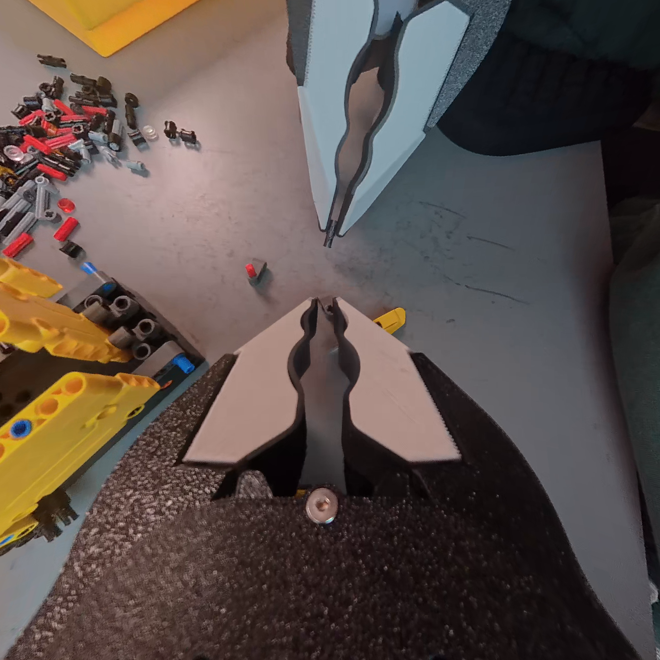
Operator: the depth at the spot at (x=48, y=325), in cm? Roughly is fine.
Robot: 9 cm
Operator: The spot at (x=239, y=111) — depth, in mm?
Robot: 200 mm
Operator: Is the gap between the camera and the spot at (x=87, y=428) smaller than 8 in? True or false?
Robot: True
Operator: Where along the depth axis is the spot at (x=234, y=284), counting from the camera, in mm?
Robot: 168 mm
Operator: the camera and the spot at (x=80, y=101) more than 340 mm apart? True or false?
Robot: False
